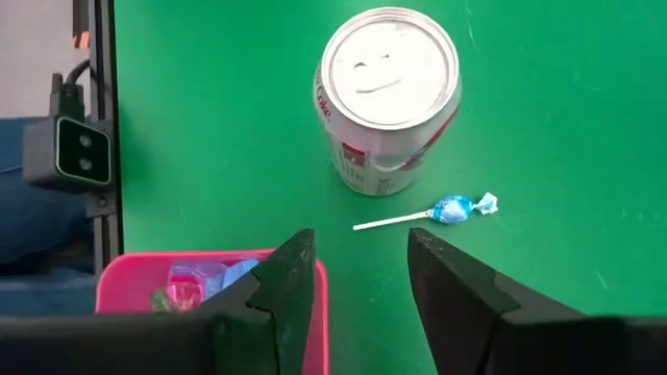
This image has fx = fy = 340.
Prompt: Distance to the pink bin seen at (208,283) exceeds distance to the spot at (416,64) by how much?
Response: 9 cm

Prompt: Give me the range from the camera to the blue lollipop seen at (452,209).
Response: 22 cm

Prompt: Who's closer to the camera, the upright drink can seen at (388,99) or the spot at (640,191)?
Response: The upright drink can seen at (388,99)

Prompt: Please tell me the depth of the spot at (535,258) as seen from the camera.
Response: 23 cm

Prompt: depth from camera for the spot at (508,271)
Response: 23 cm

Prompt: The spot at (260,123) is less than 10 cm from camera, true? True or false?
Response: False

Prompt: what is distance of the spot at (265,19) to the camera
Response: 29 cm

